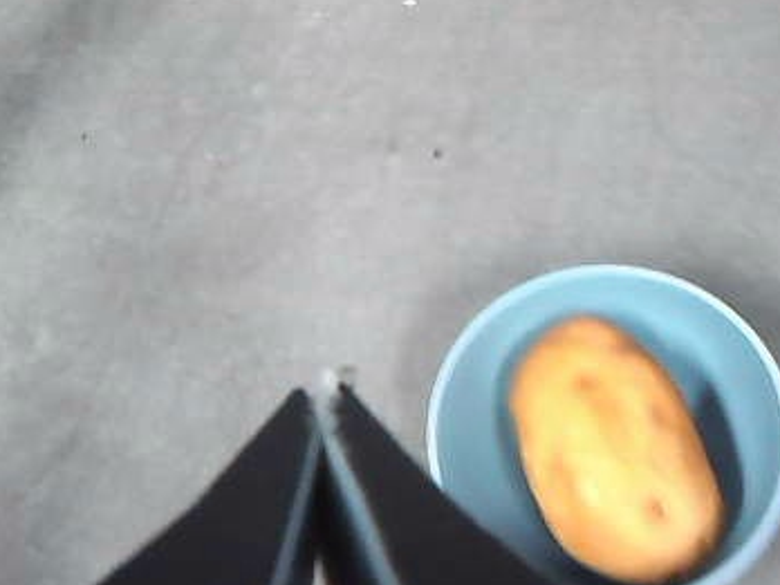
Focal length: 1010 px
Which half of the photo would a careless crop have to discard to lose the potato, right or left? Answer: Right
To spot the potato near the beginning of an edge-to-edge sweep of the photo, should the sweep begin at the left or right edge? Answer: Right
